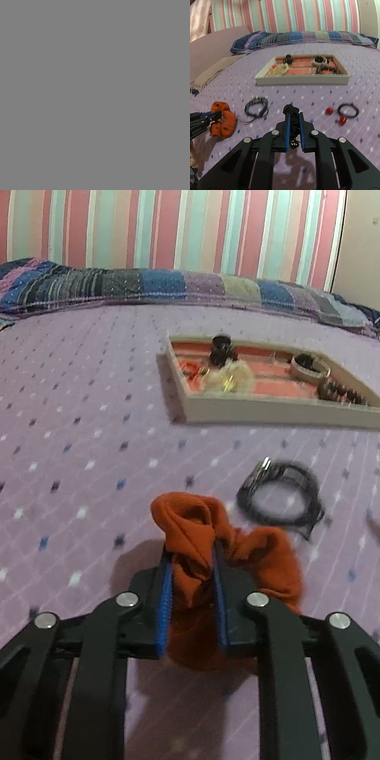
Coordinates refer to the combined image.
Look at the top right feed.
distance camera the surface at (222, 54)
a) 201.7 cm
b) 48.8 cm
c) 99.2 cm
c
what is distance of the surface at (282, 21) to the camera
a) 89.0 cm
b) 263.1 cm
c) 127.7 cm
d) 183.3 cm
c
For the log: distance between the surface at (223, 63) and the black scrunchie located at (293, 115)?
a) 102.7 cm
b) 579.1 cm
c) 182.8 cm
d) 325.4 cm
a
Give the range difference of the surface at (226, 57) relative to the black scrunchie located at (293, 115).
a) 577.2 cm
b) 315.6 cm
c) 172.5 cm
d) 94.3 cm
d
